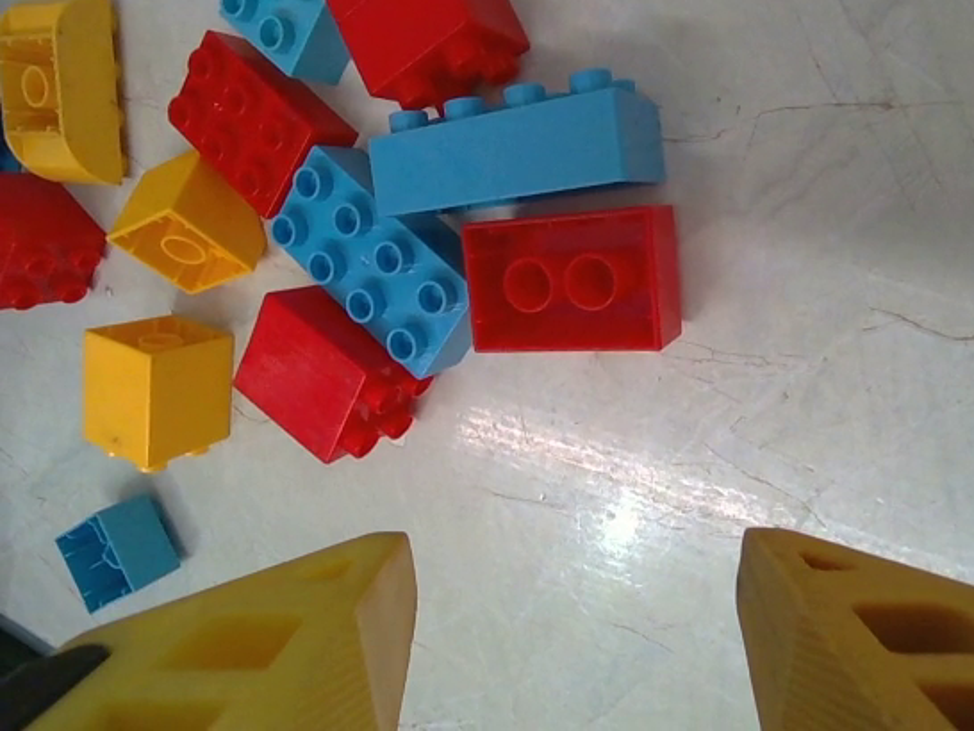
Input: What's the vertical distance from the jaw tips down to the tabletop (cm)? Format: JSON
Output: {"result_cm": 9.1}
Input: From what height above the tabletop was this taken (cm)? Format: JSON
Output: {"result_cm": 17.0}
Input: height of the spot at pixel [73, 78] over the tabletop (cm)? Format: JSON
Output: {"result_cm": 1.8}
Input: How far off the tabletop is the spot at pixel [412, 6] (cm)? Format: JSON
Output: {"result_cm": 3.1}
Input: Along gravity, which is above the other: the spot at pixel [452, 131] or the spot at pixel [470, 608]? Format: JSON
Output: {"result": "spot at pixel [452, 131]"}
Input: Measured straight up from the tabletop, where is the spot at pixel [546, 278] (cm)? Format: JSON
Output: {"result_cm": 2.0}
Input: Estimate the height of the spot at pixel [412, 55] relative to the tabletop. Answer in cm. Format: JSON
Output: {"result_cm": 3.1}
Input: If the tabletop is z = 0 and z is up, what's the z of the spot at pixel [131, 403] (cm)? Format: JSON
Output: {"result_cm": 3.2}
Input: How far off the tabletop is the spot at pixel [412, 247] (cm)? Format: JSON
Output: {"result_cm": 1.9}
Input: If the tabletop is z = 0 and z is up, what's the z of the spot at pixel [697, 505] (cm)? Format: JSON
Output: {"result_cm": 0.0}
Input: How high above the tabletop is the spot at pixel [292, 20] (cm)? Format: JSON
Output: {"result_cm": 1.9}
